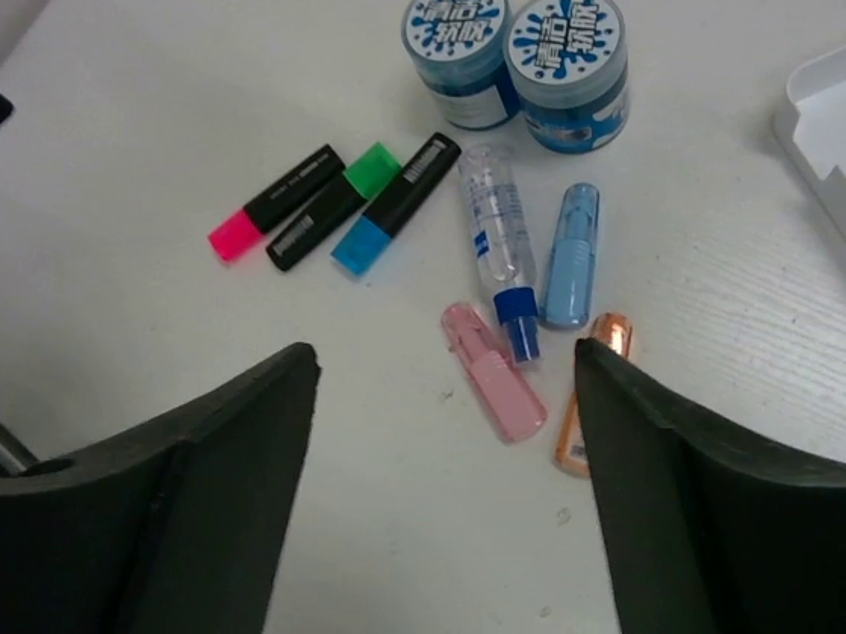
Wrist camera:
To push the light blue cap at pixel <565, 309> off the nearer of the photo's left and right edges, which side of it do I poke, left or right?
A) right
B) left
B
Relative to the gripper, which way, right or left in the camera view, is the light blue cap at pixel <565, 309>'s sideways misalignment?
A) right
B) left
A
